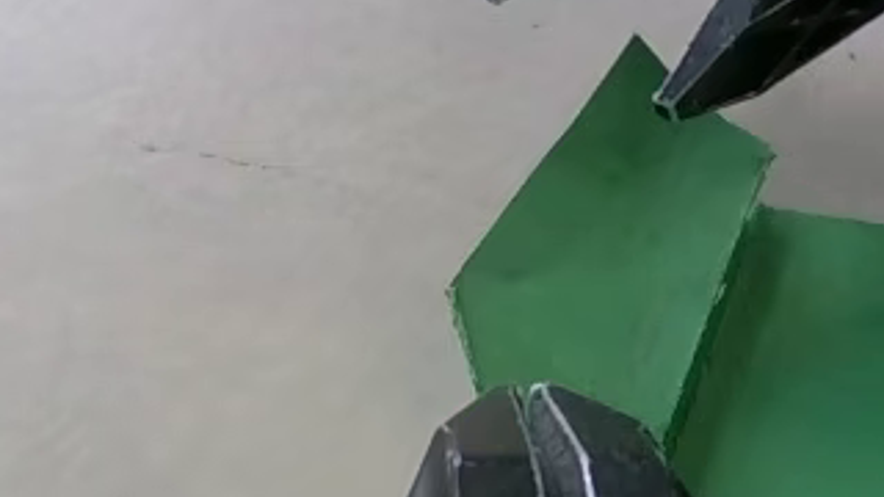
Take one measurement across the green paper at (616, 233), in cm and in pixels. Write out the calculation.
True span ≈ 4.0 cm
Opposite edges: (514, 198), (728, 271)
Span in pixels = √((728 − 514)² + (271 − 198)²) = 226 px
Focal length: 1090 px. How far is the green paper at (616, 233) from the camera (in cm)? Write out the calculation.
Depth = focal length × true span ÷ span in pixels = 1090 × 4.0 ÷ 226 = 19.3 cm
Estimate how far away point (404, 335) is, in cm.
18.8
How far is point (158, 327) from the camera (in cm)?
18.2
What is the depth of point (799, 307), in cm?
19.6
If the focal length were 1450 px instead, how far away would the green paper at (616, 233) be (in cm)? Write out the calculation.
Depth = focal length × true span ÷ span in pixels = 1450 × 4.0 ÷ 226 = 25.7 cm
